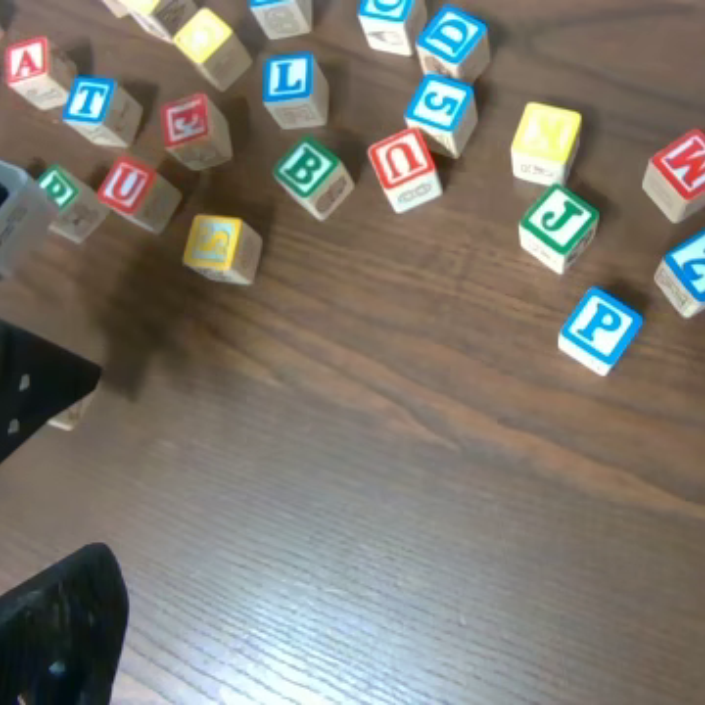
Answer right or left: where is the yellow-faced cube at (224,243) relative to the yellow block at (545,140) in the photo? left
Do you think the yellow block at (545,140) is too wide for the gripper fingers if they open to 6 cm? nope
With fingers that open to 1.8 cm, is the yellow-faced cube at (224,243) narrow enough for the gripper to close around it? nope
